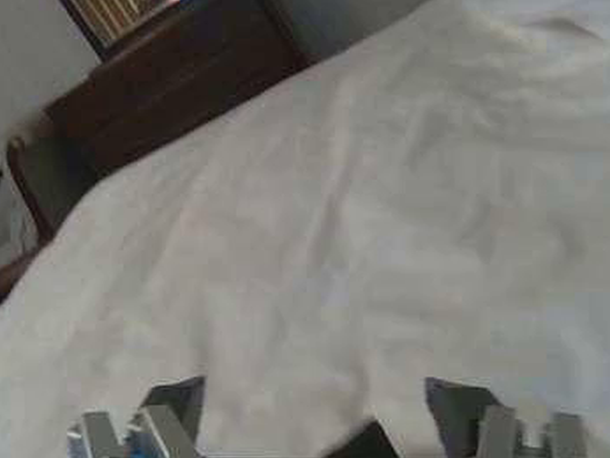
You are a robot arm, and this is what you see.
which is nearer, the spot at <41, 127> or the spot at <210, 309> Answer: the spot at <210, 309>
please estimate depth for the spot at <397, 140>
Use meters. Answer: about 0.782 meters
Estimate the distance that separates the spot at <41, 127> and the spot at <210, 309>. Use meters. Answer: about 2.654 meters
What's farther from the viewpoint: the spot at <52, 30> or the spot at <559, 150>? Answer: the spot at <52, 30>
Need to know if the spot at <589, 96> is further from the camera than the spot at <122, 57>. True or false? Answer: false
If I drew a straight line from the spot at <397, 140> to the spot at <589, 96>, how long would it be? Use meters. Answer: about 0.206 meters
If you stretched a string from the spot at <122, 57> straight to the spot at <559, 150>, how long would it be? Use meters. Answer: about 2.707 meters
